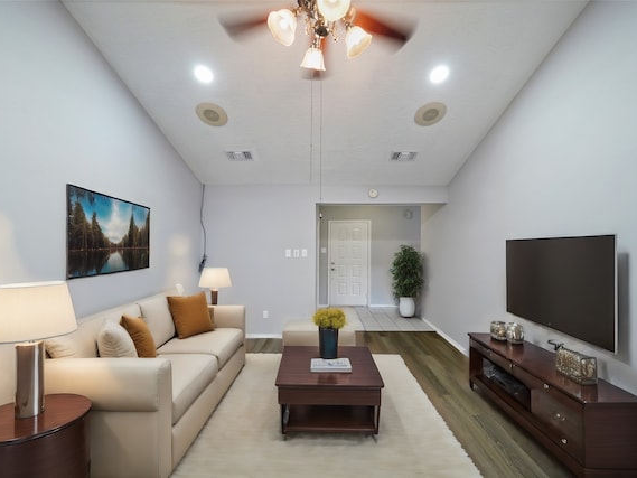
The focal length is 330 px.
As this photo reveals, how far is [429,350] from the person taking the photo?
4296mm

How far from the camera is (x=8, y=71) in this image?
182cm

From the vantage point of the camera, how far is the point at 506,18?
8.19 feet

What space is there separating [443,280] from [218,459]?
4.00 m

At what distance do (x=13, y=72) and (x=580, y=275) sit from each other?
3.76 m

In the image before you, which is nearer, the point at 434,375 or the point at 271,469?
the point at 271,469

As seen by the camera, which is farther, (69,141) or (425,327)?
(425,327)

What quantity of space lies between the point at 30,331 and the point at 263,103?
2.68 metres

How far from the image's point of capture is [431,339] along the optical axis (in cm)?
483

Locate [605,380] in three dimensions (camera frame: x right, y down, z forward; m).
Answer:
(1.84, 0.91, 2.20)

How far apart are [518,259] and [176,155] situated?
152 inches

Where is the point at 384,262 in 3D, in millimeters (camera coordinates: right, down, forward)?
(1437, 517, 7346)

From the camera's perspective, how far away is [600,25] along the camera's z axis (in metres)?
2.29

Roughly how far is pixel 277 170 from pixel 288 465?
11.2 ft

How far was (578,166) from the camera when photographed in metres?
2.48

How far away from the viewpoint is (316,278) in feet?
16.2

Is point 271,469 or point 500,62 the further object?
point 500,62

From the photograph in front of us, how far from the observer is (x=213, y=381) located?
258cm

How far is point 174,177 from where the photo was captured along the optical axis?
397cm

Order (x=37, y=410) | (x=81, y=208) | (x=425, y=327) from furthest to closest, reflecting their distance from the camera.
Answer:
(x=425, y=327)
(x=81, y=208)
(x=37, y=410)

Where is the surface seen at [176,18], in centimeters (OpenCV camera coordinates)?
(-106, -164, 243)

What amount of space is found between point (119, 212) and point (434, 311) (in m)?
4.68

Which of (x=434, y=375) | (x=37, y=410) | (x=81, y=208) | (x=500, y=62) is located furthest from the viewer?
(x=434, y=375)
